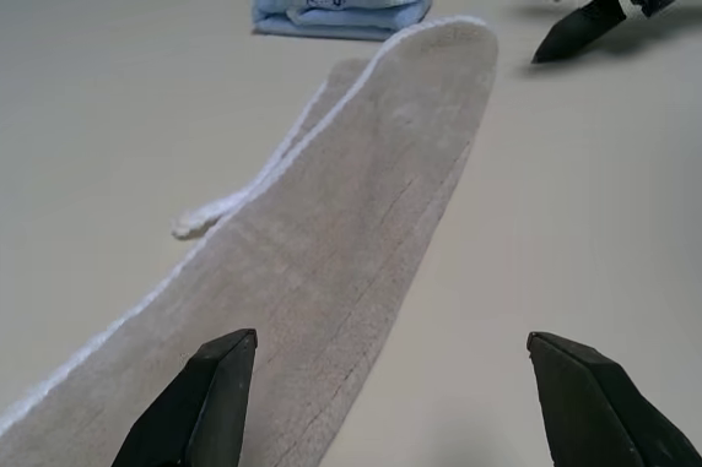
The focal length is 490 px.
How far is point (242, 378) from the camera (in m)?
0.114
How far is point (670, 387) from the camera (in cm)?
19.7
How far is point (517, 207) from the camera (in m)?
0.281
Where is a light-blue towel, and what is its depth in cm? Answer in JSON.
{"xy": [341, 18], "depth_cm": 42.7}
